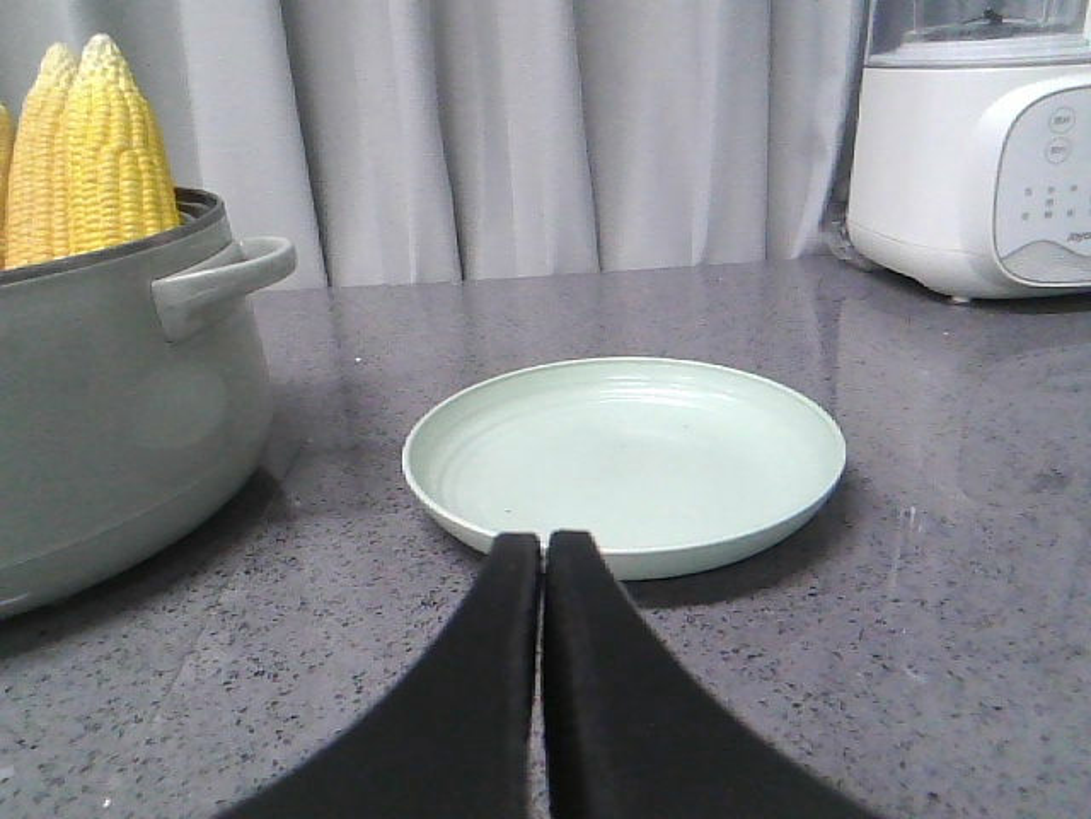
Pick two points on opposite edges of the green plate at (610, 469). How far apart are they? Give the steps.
True size: about 18.4 cm
Edge pixels: (403, 469), (842, 469)
Apparent size = 842 - 403 = 439 px
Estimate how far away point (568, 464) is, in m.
0.413
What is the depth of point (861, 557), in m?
0.341
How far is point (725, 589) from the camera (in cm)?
32.4
